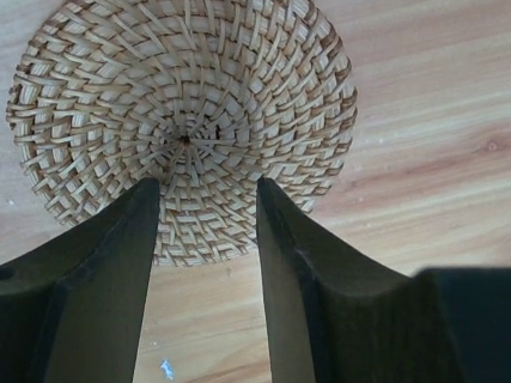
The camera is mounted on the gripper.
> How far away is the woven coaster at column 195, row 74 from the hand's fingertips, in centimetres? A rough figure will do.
About 4 centimetres from the woven coaster at column 195, row 74.
